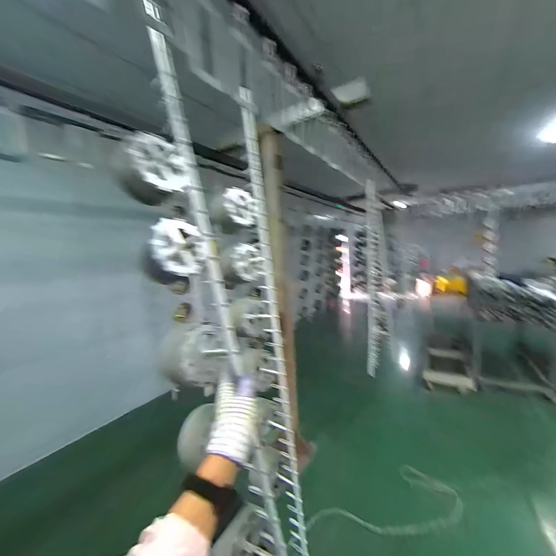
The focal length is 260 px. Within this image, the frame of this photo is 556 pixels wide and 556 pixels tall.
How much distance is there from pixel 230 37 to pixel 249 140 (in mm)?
276

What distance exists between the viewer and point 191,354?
0.516 metres

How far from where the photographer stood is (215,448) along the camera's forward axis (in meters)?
0.395

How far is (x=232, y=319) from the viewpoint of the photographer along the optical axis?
838 millimetres

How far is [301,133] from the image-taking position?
112.3 cm

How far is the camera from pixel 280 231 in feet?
6.273

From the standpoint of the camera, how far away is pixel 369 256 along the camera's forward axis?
224.0cm

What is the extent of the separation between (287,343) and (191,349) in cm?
140.7

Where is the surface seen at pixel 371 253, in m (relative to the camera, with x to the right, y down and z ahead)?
(0.802, -0.207, 2.213)

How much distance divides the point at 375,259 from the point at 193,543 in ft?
7.129

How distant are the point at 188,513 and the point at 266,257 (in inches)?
24.42

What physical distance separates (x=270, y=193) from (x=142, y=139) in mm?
1255

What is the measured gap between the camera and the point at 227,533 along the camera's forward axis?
0.530 m

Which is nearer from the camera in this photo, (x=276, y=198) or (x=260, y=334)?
(x=260, y=334)

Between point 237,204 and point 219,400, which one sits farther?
point 237,204

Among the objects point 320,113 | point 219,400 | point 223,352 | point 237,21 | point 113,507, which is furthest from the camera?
point 113,507

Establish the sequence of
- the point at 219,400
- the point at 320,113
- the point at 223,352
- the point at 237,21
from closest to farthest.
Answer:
the point at 219,400
the point at 223,352
the point at 237,21
the point at 320,113

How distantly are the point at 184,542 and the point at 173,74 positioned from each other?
78.3 centimetres

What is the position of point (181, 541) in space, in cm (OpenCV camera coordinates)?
(-11.8, 32.5, 32.0)

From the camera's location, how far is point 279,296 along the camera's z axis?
6.601 feet

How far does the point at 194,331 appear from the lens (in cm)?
53.5

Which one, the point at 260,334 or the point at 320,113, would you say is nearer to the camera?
the point at 260,334

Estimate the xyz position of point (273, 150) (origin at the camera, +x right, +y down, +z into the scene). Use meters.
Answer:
(-0.026, -0.818, 1.659)
